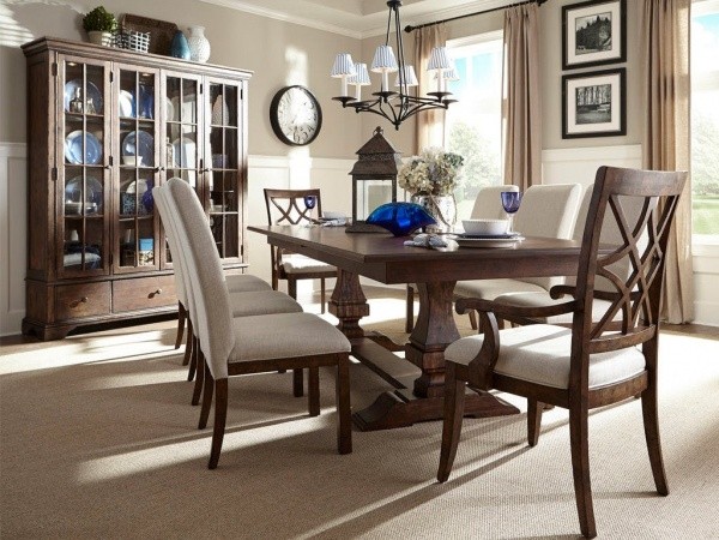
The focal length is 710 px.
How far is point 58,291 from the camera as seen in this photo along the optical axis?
456cm

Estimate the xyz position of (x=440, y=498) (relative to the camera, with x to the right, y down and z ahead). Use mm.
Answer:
(241, 681, 2127)

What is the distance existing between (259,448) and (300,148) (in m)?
4.48

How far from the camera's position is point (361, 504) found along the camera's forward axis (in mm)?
2086

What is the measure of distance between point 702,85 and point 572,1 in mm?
1198

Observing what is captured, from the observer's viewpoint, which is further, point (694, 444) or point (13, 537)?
point (694, 444)

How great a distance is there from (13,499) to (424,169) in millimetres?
1878

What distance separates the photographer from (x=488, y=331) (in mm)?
2043

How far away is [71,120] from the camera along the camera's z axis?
461 centimetres

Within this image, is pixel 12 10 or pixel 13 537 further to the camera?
pixel 12 10

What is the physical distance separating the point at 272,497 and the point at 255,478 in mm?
169

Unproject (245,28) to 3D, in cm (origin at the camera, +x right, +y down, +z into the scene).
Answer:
(-99, -208, 614)

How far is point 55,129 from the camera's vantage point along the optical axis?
4.51 meters

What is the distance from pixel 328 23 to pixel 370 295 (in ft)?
8.55

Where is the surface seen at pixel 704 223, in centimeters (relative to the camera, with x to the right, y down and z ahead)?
(251, -34, 521)

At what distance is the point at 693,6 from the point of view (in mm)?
5031

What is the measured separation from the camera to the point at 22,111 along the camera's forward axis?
4.75m

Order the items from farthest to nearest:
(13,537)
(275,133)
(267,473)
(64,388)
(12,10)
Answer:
(275,133), (12,10), (64,388), (267,473), (13,537)

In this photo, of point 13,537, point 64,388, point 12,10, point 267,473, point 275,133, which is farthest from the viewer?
point 275,133

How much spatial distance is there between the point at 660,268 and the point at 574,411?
0.54m

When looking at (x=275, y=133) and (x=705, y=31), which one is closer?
(x=705, y=31)

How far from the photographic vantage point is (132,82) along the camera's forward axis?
4.89m

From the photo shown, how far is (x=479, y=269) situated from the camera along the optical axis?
2.28m
